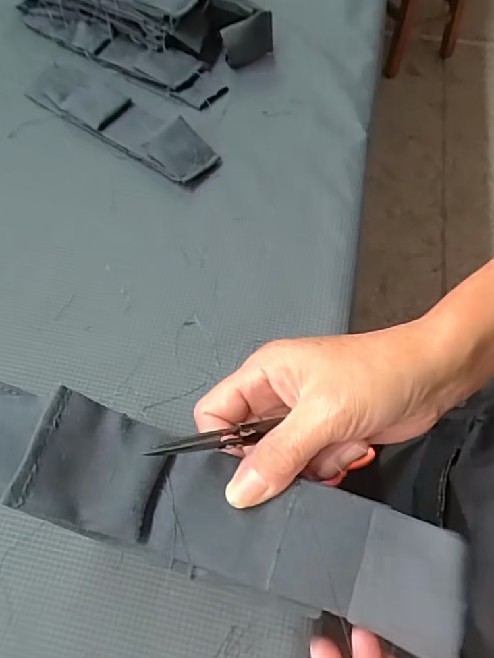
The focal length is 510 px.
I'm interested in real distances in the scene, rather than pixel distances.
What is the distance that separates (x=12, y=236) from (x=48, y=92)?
0.164 meters

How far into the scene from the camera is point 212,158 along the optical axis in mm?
447

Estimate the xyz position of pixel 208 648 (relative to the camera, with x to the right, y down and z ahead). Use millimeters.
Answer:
(-21, 173, 269)

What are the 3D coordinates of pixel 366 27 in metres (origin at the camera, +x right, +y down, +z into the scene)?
(0.127, -0.321, 0.541)

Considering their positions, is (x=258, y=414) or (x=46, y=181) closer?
(x=258, y=414)

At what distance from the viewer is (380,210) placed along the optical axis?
151.9 centimetres

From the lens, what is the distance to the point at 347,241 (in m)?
0.408

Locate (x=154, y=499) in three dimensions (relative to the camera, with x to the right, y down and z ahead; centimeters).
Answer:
(-3.7, 7.0, 20.5)

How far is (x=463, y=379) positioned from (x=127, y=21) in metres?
0.496

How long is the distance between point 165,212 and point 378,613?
336mm

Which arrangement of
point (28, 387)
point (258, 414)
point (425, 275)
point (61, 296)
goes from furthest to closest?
point (425, 275), point (61, 296), point (28, 387), point (258, 414)

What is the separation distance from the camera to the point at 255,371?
0.732 ft

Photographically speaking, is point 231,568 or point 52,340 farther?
point 52,340

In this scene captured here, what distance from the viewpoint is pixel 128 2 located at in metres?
0.505

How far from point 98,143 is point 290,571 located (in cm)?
41.2

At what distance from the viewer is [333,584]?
0.637 ft

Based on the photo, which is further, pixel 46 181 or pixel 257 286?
pixel 46 181

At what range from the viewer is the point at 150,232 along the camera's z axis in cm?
41.6

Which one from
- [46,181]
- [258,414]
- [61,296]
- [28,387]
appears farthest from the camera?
[46,181]

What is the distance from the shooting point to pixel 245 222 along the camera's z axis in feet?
1.372

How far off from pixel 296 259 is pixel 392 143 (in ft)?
4.686

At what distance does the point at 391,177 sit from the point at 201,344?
1.385 m

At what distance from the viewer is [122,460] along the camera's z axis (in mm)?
202
